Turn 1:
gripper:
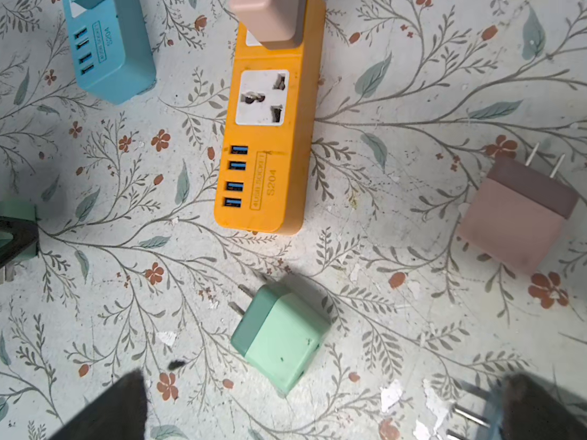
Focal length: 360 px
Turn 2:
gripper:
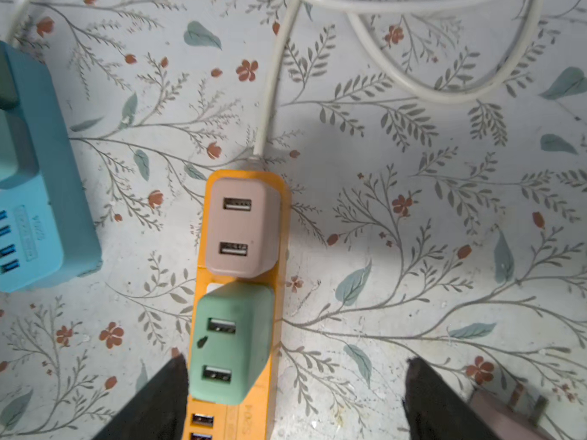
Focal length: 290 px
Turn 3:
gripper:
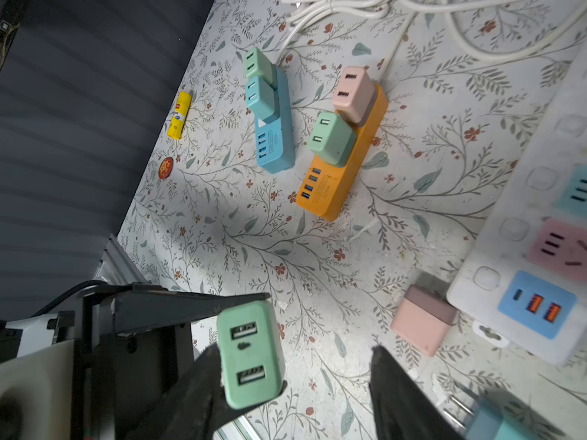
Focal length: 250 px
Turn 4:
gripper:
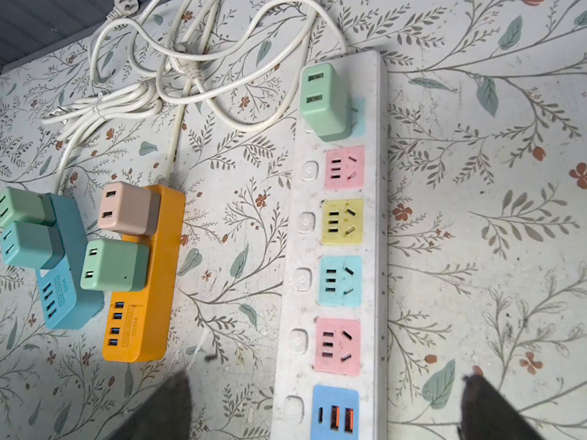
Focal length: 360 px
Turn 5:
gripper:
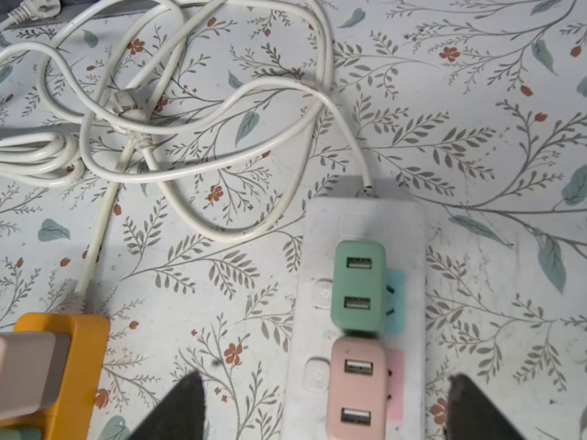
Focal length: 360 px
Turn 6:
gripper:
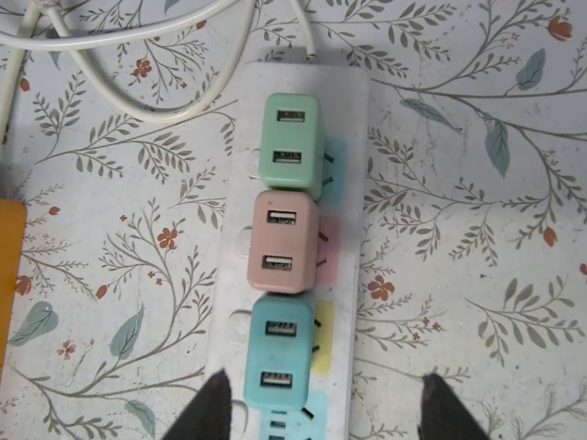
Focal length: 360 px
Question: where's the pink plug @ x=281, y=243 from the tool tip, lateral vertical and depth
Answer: 2 centimeters to the left, then 0 centimeters up, then 6 centimeters forward

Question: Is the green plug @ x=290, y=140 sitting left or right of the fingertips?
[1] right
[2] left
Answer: 2

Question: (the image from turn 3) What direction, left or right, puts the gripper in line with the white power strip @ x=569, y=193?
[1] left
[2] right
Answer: 2

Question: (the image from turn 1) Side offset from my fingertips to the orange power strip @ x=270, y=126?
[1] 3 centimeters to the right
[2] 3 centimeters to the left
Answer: 2

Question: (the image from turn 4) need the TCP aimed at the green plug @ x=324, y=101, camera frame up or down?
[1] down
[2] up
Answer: 2

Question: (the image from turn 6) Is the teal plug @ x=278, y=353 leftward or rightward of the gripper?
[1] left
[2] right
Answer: 1

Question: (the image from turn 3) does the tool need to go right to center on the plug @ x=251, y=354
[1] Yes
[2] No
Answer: 2

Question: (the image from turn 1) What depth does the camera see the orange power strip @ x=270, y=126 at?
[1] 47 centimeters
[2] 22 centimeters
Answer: 2

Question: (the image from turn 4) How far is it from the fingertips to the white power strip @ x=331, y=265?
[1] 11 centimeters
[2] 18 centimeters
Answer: 2

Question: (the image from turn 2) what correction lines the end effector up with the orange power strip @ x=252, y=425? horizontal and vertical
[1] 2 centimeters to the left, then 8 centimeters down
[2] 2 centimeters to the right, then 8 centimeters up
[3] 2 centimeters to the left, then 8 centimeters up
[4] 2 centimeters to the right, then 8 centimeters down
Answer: 1

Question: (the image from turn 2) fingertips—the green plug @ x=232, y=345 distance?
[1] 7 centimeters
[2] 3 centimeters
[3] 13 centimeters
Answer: 2

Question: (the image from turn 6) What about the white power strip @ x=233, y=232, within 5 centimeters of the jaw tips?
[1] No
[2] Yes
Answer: 1

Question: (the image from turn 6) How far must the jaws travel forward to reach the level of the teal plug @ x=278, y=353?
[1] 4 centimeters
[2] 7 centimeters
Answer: 1

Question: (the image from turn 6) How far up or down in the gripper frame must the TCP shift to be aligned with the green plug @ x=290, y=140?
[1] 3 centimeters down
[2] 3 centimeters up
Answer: 2

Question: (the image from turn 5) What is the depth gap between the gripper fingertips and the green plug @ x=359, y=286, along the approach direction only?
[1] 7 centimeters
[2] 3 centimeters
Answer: 1

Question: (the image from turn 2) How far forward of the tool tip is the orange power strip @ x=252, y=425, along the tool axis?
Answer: 3 centimeters

